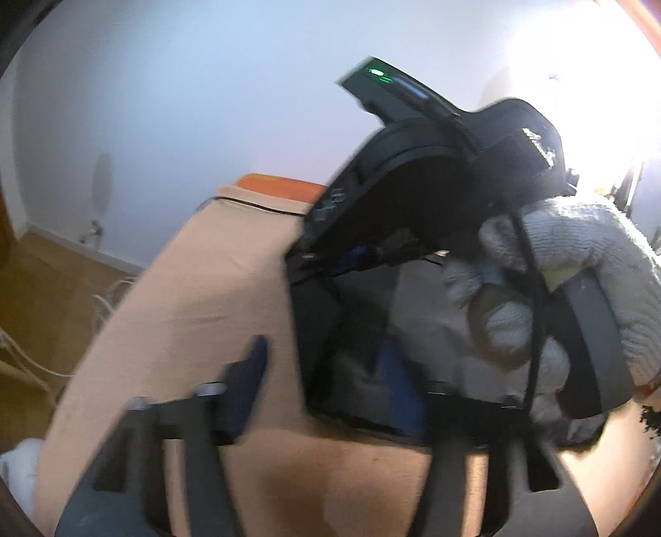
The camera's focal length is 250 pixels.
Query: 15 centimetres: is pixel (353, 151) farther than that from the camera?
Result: yes
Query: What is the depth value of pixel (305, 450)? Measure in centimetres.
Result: 14.0
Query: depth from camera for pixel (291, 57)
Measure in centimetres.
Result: 26.4
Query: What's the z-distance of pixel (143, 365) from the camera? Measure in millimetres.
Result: 124
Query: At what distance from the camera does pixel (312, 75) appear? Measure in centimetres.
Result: 28.3
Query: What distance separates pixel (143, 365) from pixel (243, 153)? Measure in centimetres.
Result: 35.8
